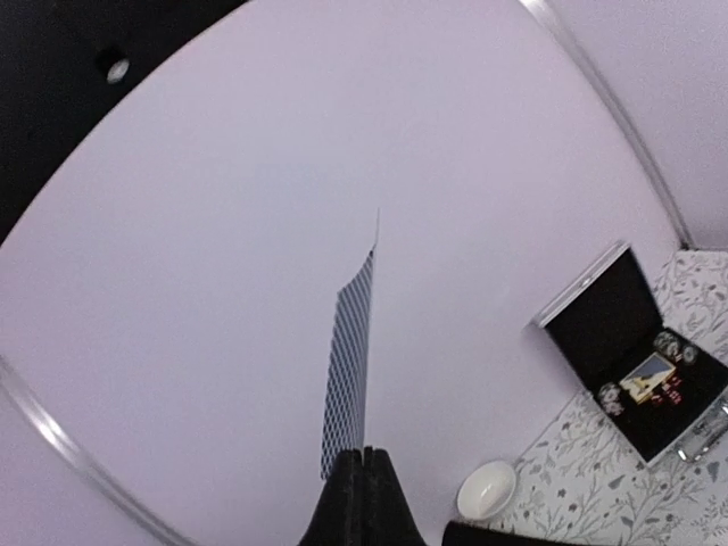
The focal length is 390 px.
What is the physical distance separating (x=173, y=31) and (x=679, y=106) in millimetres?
1920

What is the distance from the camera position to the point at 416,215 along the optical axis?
0.597 meters

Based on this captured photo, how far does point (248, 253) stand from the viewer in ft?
1.811

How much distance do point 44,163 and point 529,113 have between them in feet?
6.097

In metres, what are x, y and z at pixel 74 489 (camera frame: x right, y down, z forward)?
(-0.462, 0.357, 0.436)

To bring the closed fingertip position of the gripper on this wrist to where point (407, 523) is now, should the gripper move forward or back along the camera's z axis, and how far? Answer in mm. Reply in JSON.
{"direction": "back", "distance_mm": 33}

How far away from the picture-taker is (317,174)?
566mm

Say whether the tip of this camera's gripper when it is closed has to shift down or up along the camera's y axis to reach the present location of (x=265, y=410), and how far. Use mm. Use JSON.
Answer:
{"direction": "down", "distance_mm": 168}

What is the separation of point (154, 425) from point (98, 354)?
14.6 centimetres

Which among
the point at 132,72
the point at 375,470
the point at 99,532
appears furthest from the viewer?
the point at 132,72

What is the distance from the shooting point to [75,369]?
0.503 metres

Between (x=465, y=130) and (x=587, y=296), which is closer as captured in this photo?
(x=587, y=296)

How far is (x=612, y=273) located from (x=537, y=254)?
14.4 centimetres

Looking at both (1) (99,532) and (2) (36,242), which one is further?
(2) (36,242)

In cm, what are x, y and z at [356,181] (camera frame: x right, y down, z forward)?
(-0.7, -13.2, 57.7)

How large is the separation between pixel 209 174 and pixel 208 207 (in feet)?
0.163

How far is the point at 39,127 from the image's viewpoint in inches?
49.02

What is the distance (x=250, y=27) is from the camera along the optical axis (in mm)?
532

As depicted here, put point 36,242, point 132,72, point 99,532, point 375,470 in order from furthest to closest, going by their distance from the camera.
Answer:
point 132,72 → point 36,242 → point 99,532 → point 375,470

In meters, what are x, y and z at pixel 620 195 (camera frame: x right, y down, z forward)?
(0.542, -0.153, 0.677)

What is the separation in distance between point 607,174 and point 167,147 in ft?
2.665

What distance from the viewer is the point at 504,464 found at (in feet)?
1.942

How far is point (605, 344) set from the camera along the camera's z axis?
573mm

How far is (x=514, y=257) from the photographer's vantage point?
63.1cm

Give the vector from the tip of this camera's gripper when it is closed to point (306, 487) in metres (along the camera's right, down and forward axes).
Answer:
(-0.092, 0.317, 0.486)

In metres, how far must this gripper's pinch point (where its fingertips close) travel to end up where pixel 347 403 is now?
0.022
